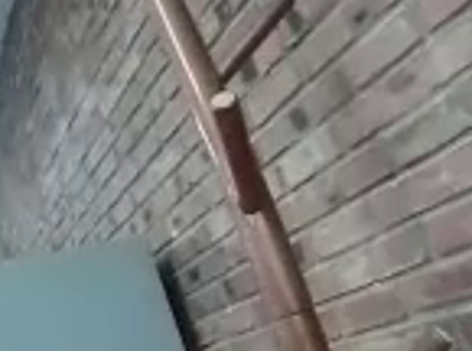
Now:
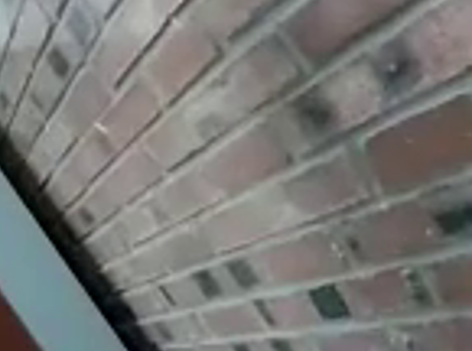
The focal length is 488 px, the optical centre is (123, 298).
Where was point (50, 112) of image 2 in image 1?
[237, 300]
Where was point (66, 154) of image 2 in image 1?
[239, 334]
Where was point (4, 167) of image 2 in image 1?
[178, 320]
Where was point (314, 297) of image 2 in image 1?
out of view
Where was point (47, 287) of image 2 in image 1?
out of view
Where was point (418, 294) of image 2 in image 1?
out of view
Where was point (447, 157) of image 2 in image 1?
out of view
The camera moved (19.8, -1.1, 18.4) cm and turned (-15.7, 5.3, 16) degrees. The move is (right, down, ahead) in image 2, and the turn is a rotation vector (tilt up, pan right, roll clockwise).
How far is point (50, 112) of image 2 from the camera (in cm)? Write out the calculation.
Same point in image 1: (237, 300)
Lens distortion: too large to triangulate
Depth by eye ≈ 67.8 cm
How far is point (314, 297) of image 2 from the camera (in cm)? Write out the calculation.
Same point in image 1: out of view, so can't triangulate
Depth by eye ≈ 50.6 cm
